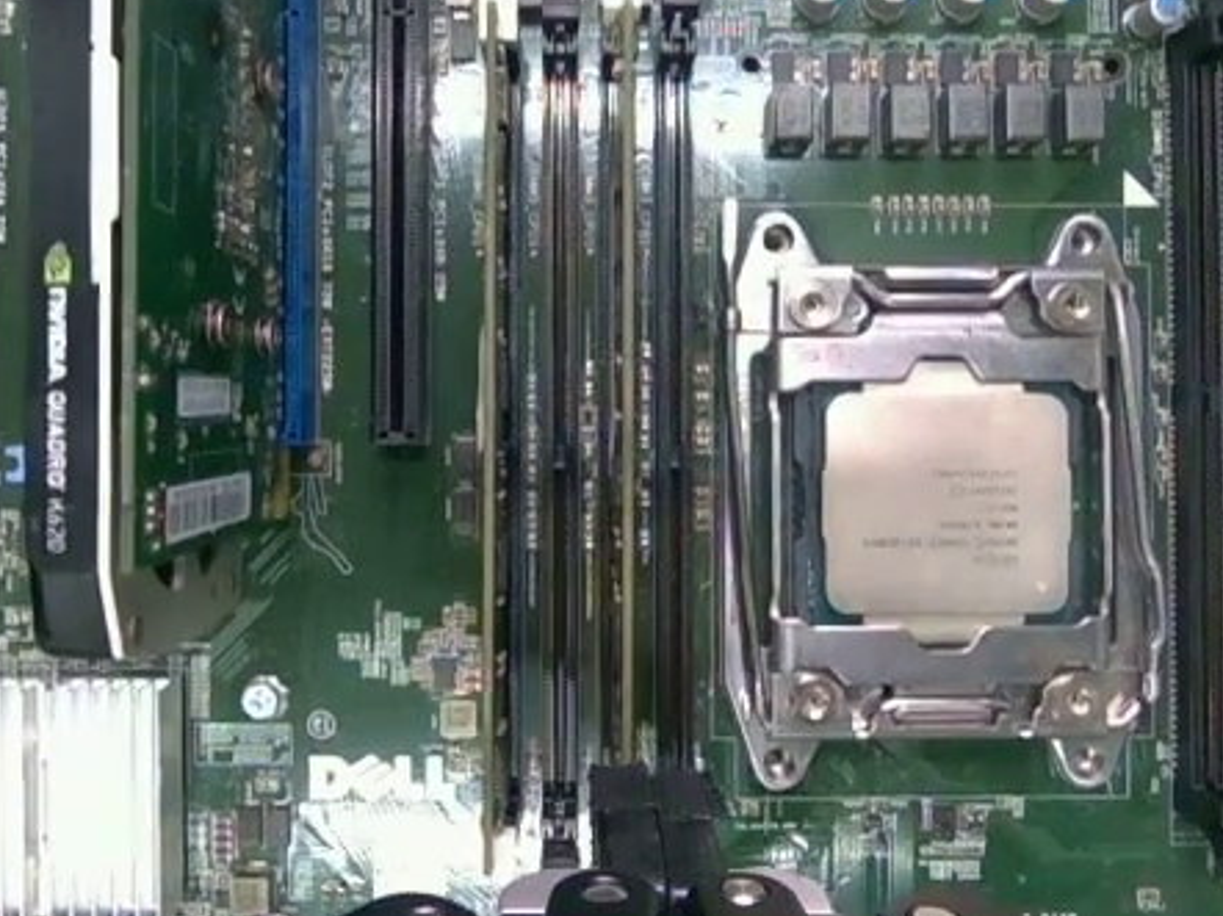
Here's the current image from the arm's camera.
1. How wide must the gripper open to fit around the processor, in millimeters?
44 millimetres
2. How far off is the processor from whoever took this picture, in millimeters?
191 millimetres
